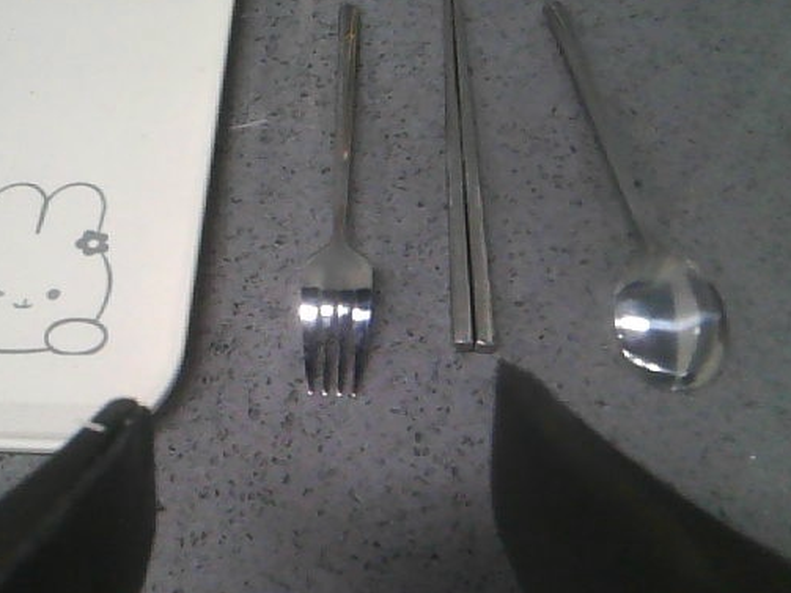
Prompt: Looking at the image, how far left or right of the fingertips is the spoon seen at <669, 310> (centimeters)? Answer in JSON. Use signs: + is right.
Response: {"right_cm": 11.6}

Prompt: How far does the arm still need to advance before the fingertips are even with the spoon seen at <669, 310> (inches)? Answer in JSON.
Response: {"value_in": 5.5}

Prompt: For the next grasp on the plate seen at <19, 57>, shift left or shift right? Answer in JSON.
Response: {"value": "left"}

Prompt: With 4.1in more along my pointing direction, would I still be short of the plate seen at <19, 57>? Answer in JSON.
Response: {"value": true}

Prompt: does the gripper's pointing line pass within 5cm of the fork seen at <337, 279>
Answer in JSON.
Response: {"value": true}

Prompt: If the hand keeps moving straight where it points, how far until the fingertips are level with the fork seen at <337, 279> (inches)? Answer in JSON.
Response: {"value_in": 5.9}

